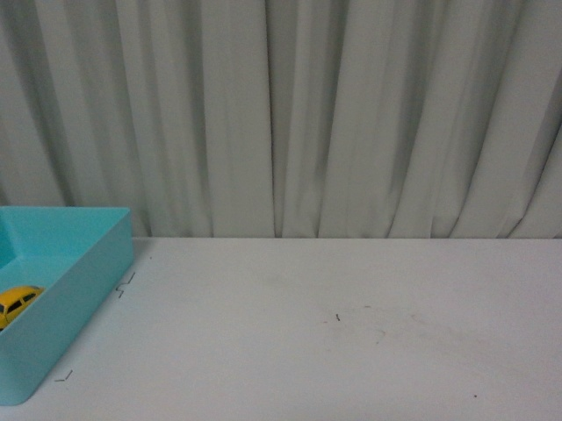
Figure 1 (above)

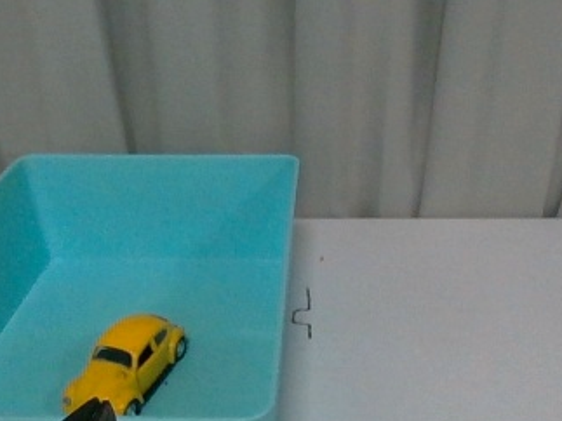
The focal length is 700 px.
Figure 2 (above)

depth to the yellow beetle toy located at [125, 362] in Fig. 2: 427 millimetres
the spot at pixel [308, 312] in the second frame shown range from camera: 583 millimetres
